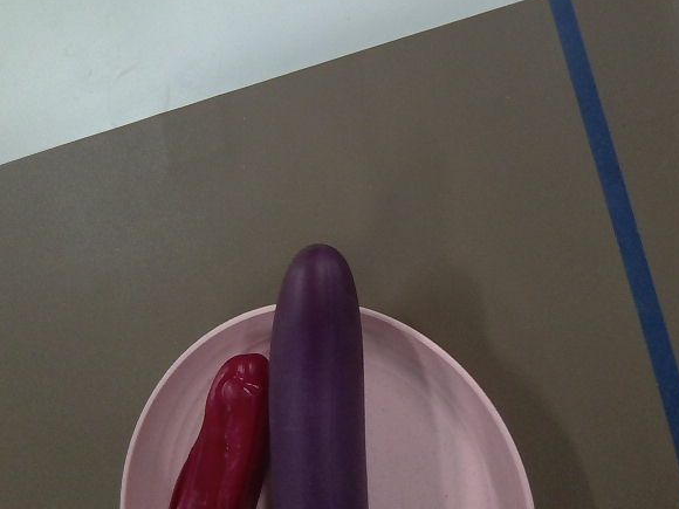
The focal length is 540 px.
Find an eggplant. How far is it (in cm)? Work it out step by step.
Position in the image: (319, 455)
Opposite edges: (271, 378), (363, 376)
Span in the image = sqrt((363 - 271)^2 + (378 - 376)^2) = 92 px
Actual span: about 3.9 cm
Distance = focal length * actual span / span in the image = 540 * 3.9 / 92 = 22.9 cm
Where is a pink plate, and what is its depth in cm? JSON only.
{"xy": [440, 447], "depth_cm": 26.0}
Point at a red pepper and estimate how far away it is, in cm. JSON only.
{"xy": [223, 473], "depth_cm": 25.3}
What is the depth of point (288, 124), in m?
0.30
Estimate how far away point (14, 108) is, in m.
0.47
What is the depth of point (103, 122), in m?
0.45
